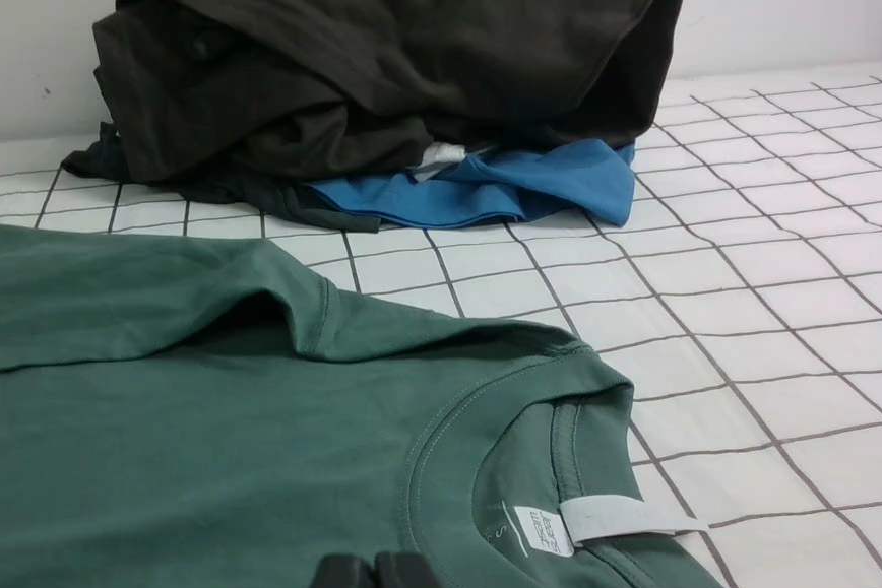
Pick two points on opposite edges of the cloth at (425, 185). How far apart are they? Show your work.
True span ≈ 19.3 cm
Opposite edges: (313, 188), (634, 182)
Span in pixels = √((634 - 313)² + (188 - 182)²) = 321 px
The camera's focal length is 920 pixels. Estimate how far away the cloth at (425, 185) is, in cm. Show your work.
Depth = focal length × true span / span in pixels = 920 × 19.3 / 321 = 55.3 cm
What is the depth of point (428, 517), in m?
0.34
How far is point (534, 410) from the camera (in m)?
0.39
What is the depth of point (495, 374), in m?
0.41
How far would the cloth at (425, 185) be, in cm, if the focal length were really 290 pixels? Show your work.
Depth = focal length × true span / span in pixels = 290 × 19.3 / 321 = 17.4 cm
